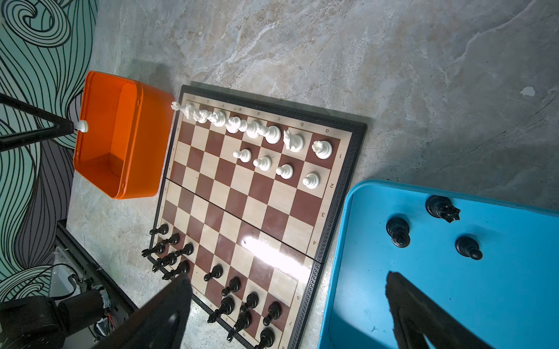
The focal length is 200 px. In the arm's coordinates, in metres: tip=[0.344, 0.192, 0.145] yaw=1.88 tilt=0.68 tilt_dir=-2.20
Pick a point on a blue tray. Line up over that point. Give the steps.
Blue tray: at (514, 302)
Going straight down, the gripper lands at: (336, 230)
Error right in the image ≈ 0.137 m
Error up in the image ≈ -0.045 m
Image right, in the arm's axes = (cos(yaw), sin(yaw)) = (cos(1.88), sin(1.88)) = (-0.304, 0.953)
Image up, in the arm's axes = (-sin(yaw), cos(yaw)) = (-0.953, -0.304)
Move = error right × image right + error up × image up = 0.137 × (-0.304, 0.953) + (-0.045) × (-0.953, -0.304) = (0.001, 0.144) m
Target = tip + move = (0.344, 0.192) + (0.001, 0.144) = (0.345, 0.336) m
Distance to move = √(0.001² + 0.144²) = 0.144 m
Lined up already (within 0.02 m)? 0.144 ≥ 0.02, so no
